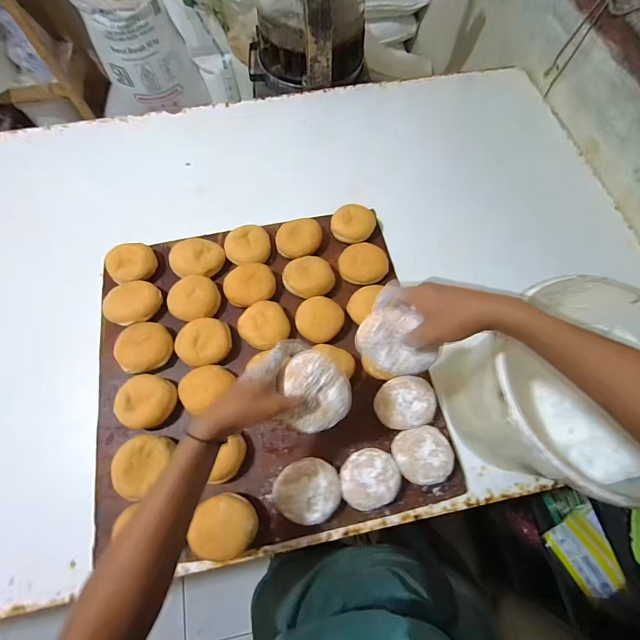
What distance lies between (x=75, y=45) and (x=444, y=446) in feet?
7.58

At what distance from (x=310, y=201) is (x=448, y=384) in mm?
792

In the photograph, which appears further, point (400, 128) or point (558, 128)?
point (400, 128)

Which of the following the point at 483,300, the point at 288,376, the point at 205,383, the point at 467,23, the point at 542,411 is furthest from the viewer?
the point at 467,23

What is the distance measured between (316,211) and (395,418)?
82.8 cm

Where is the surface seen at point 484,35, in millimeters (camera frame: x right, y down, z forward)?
(507, -879, 1024)

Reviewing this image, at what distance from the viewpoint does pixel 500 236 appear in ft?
3.65

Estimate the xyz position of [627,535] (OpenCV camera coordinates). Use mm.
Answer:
(511, 358, 550)

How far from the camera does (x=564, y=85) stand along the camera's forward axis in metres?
0.79

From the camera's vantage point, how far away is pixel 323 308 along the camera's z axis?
583 mm

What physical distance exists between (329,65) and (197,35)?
1.12m

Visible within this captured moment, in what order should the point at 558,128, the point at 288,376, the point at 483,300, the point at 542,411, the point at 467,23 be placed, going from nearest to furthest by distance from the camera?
the point at 483,300 → the point at 288,376 → the point at 542,411 → the point at 558,128 → the point at 467,23

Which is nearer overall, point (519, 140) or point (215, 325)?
point (215, 325)

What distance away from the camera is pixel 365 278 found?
0.65 metres

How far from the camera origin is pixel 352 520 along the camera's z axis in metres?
0.51

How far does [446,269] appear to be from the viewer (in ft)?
4.24

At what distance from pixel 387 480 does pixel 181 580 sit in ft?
3.40

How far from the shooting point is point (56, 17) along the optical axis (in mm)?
1515

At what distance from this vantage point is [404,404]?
530mm

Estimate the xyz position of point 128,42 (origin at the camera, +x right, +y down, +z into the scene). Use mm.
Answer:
(-835, -1210, 1445)

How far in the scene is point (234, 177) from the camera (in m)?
1.01

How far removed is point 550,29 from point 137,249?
108.2 centimetres

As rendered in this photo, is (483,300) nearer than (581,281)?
Yes
